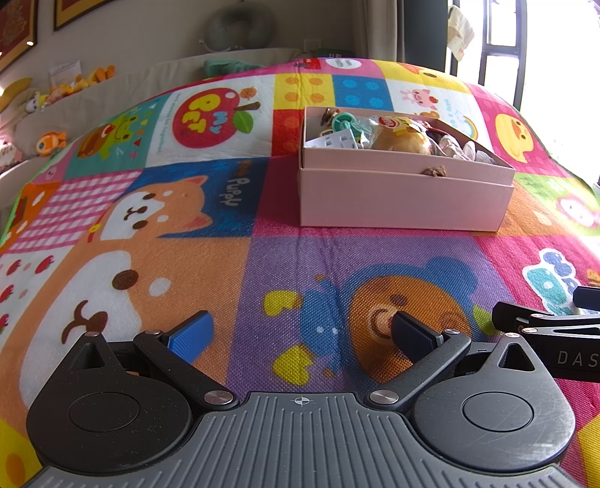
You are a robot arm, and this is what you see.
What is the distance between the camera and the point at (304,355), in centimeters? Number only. 14.0
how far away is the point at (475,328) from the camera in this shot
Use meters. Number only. 0.147
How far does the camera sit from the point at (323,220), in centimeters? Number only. 22.9
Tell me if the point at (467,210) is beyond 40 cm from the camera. No
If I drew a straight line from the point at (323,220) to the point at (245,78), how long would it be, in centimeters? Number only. 36.3
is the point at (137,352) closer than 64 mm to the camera No
